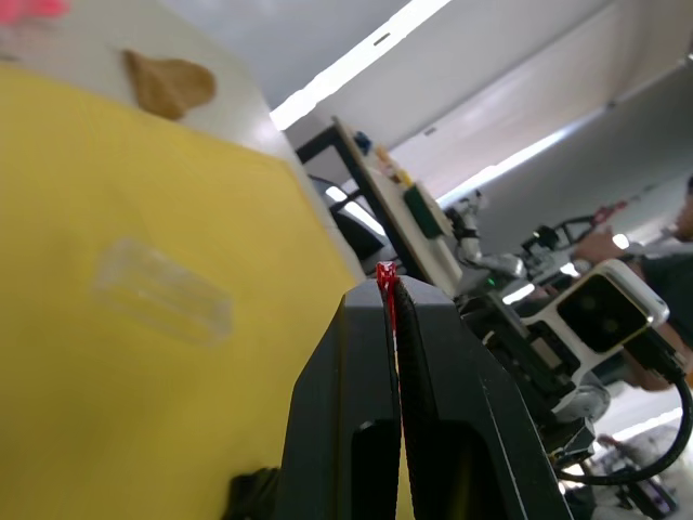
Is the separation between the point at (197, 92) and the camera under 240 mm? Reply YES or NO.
NO.
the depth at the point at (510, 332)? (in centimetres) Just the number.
26.1
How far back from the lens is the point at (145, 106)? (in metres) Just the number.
0.443
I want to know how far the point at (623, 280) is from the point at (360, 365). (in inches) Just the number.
9.6
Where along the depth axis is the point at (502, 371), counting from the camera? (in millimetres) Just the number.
68
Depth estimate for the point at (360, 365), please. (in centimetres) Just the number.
6.5
